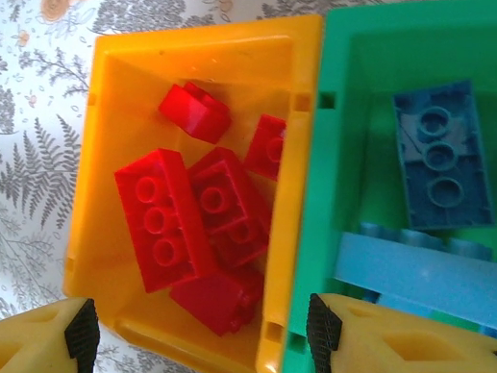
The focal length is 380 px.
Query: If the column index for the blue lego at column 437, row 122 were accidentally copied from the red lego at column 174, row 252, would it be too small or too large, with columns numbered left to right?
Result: too small
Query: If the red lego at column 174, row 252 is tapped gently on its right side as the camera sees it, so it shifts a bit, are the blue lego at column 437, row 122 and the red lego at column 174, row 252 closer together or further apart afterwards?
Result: further apart
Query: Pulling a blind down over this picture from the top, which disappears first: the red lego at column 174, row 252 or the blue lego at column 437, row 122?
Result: the blue lego
